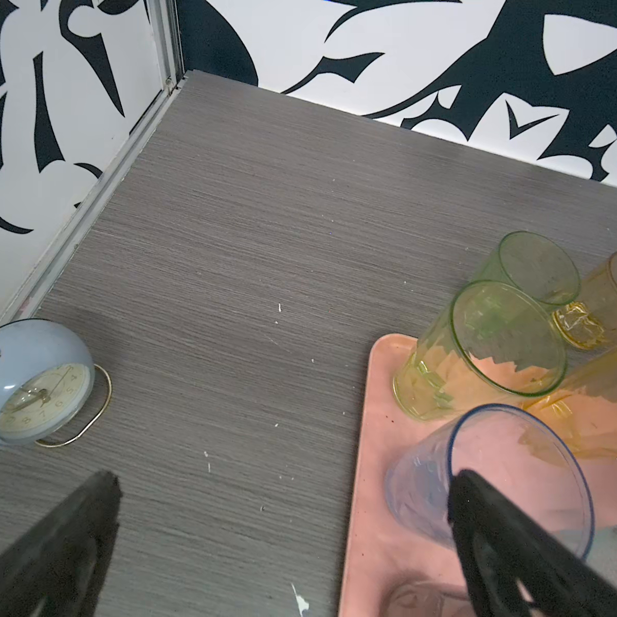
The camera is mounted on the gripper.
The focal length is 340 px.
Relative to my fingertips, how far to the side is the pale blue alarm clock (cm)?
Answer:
Left 17.9 cm
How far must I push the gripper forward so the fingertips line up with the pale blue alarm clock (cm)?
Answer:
13.4 cm
